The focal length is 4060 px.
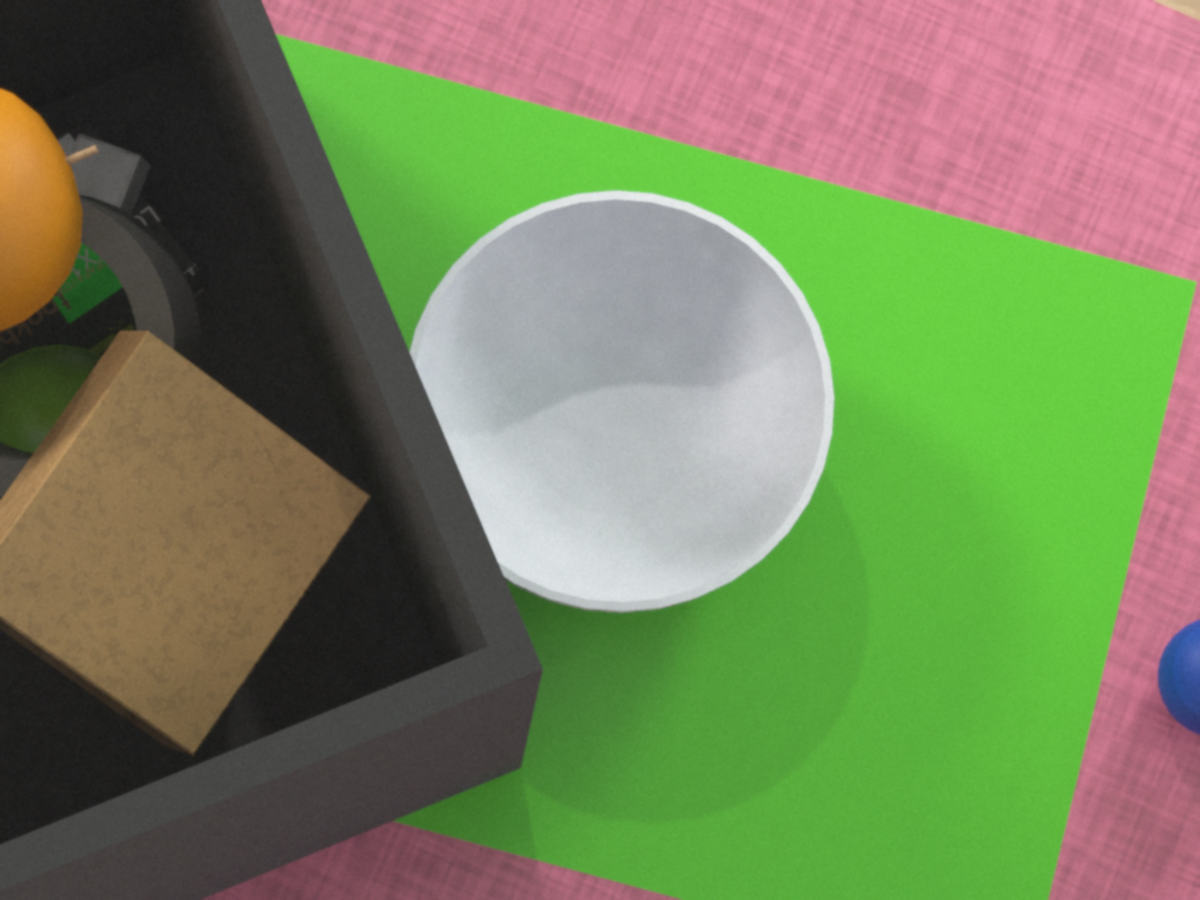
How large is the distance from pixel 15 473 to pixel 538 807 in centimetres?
23.5

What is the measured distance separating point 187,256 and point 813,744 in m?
0.28

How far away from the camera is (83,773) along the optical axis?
141.6 centimetres

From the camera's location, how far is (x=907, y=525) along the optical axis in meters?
1.45

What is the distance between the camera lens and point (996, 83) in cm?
148.9

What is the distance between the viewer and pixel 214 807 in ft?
3.96

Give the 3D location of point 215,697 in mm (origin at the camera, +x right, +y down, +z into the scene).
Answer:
(-121, 78, 1274)

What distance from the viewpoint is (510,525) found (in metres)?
1.43

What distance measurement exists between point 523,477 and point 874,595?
13.2 centimetres

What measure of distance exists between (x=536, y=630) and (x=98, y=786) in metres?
0.16

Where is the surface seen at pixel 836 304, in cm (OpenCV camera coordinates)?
(8.5, -5.3, 146.8)

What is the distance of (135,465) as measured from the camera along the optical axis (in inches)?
49.71

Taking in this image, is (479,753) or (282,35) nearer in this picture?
(479,753)

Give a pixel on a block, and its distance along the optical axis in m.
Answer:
(109, 173), 1.406 m

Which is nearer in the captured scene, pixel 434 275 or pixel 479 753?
pixel 479 753

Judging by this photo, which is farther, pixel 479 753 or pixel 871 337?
pixel 871 337

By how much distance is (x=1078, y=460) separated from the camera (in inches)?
57.48

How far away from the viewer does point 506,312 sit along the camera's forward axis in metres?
1.44
